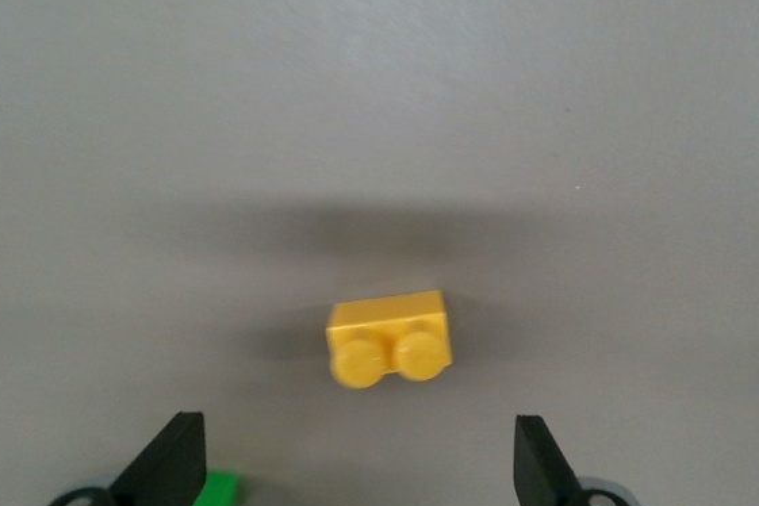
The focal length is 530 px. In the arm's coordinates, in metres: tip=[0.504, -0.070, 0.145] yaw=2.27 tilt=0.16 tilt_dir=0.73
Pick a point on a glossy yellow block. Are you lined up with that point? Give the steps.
Glossy yellow block: at (383, 336)
Where the gripper would land: (376, 273)
Error right in the picture ≈ 0.005 m
Error up in the picture ≈ -0.020 m
Picture right, in the arm's axes = (cos(yaw), sin(yaw)) = (cos(2.27), sin(2.27)) = (-0.644, 0.765)
Picture up, in the arm's axes = (-sin(yaw), cos(yaw)) = (-0.765, -0.644)
Move = error right × picture right + error up × picture up = 0.005 × (-0.644, 0.765) + (-0.020) × (-0.765, -0.644) = (0.012, 0.017) m
Goal = tip + move = (0.504, -0.070) + (0.012, 0.017) = (0.516, -0.053) m
Length of the move = √(0.012² + 0.017²) = 0.021 m
Lined up (within 0.02 m)? 0.021 ≥ 0.02, so no
